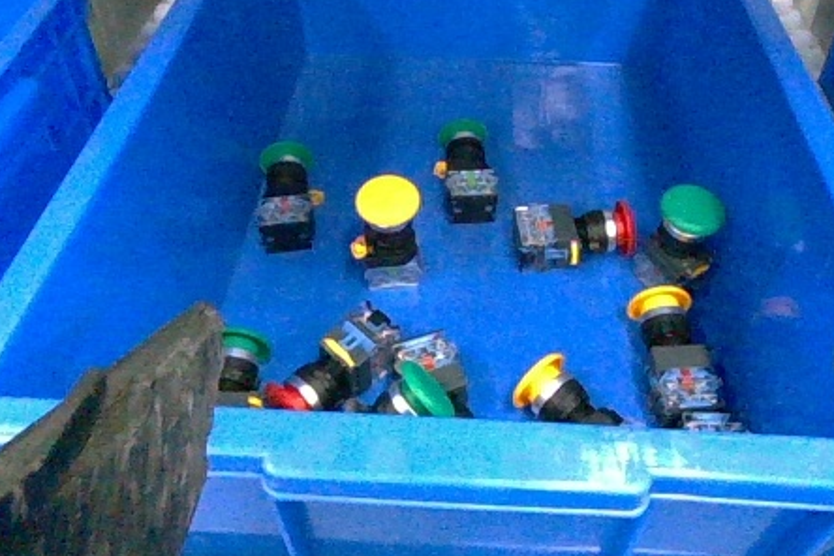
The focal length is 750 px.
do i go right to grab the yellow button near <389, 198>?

no

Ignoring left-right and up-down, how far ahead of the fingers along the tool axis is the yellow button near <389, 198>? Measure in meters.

roughly 0.332 m

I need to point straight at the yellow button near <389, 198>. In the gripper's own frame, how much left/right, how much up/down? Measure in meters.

left by 0.049 m and down by 0.190 m

